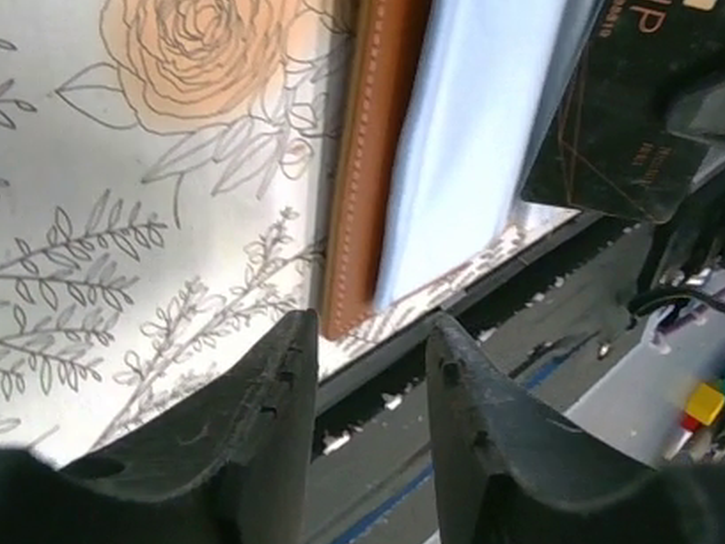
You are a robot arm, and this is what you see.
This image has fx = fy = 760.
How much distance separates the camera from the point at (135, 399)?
It's about 0.17 m away.
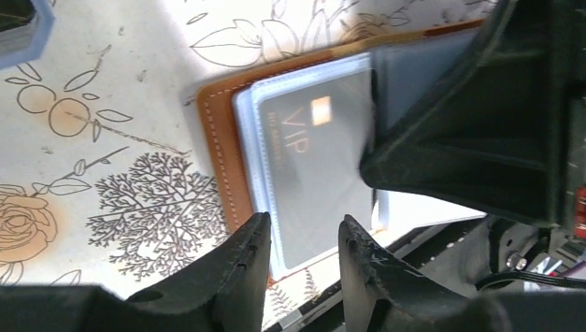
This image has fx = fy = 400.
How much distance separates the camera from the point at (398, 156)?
It's about 0.17 m away.
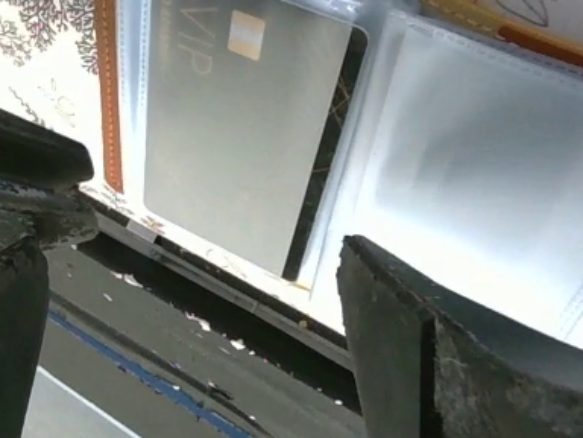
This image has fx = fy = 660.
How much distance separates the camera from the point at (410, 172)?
It's about 0.16 m away.
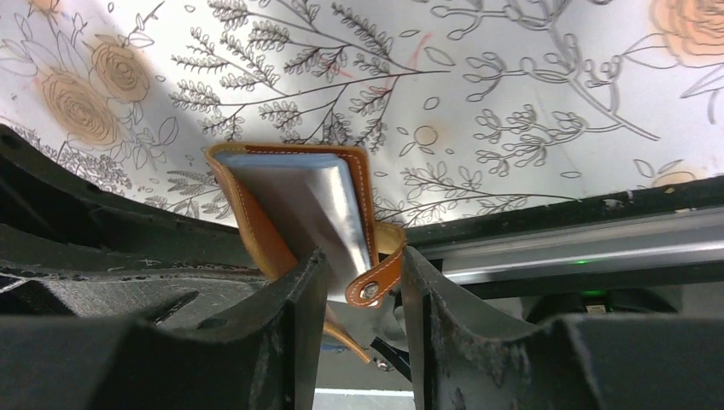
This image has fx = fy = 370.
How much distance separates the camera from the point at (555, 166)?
It's about 0.14 m away.
